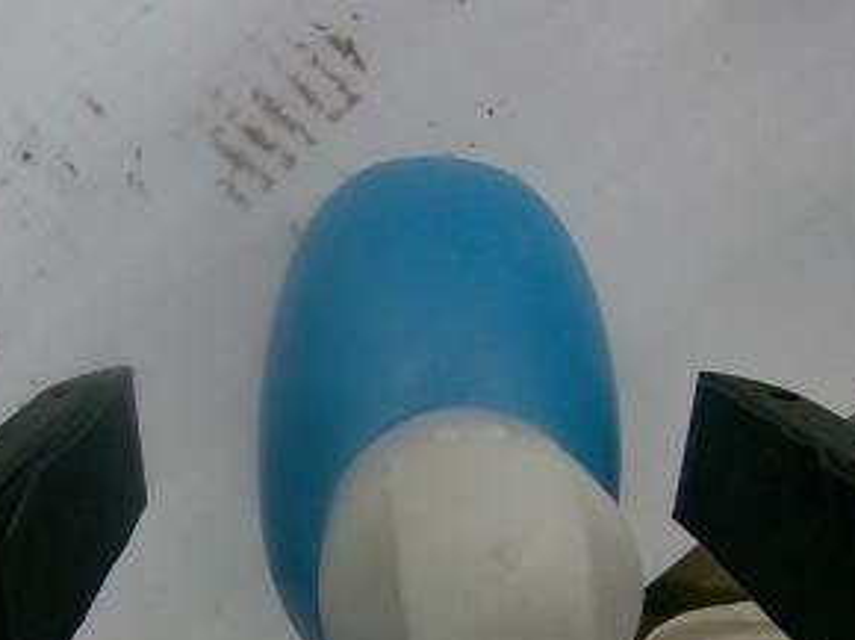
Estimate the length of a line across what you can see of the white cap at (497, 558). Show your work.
Physical size ~ 2.9 cm
Edges: (322, 558), (638, 558)
Apparent size = 638 - 322 = 316 px
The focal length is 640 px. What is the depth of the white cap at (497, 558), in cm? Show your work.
Depth = focal length * physical size / apparent size = 640 * 2.9 / 316 = 5.9 cm
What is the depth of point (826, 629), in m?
0.070
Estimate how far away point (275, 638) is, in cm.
26.8
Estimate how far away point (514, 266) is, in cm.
8.6
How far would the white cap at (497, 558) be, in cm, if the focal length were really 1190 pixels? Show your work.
Depth = focal length * physical size / apparent size = 1190 * 2.9 / 316 = 10.9 cm
